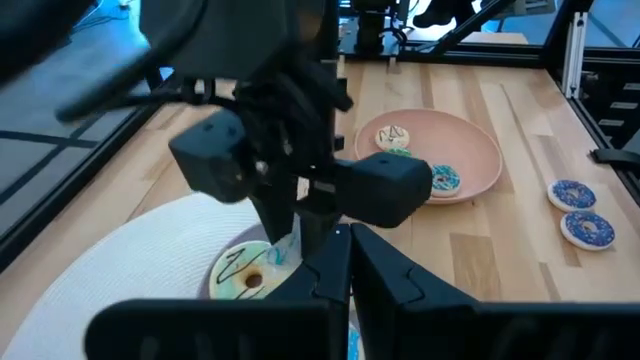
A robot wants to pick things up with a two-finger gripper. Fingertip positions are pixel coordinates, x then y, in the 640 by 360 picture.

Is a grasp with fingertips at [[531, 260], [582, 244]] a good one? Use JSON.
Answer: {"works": false, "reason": "finger_hits_object"}

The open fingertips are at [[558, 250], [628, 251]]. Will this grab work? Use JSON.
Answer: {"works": false, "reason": "slips"}

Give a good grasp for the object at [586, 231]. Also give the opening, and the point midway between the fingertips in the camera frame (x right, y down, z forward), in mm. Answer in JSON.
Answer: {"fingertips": [[568, 246], [601, 209]], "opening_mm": 85, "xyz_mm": [304, 50, 370]}

